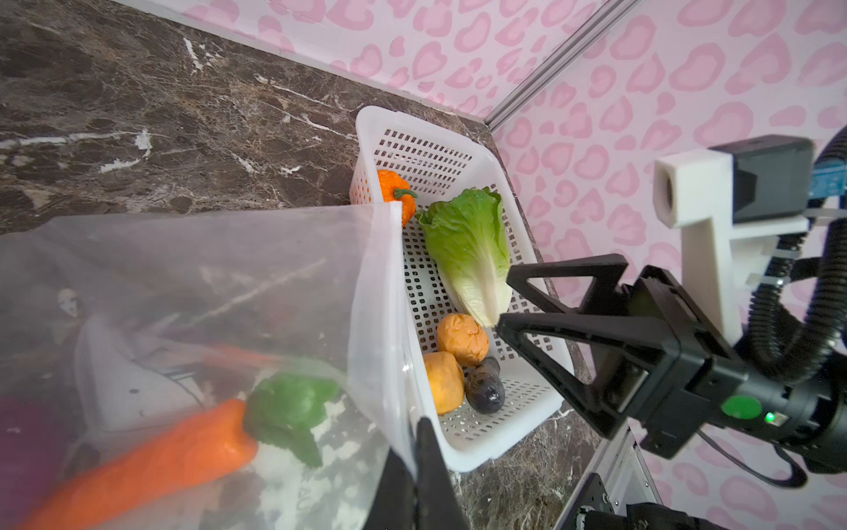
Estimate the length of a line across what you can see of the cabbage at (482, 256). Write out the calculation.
Physical size ≈ 9.9 cm
Edges: (438, 270), (508, 248)
Size in the image = √((508 − 438)² + (270 − 248)²) = 73 px
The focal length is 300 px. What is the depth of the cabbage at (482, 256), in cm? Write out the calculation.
Depth = focal length × physical size ÷ size in the image = 300 × 9.9 ÷ 73 = 40.7 cm
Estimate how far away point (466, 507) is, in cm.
35.0
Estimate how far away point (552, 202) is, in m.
0.74
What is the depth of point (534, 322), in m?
0.17
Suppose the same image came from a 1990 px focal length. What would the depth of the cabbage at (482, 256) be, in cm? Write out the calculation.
Depth = focal length × physical size ÷ size in the image = 1990 × 9.9 ÷ 73 = 269.9 cm
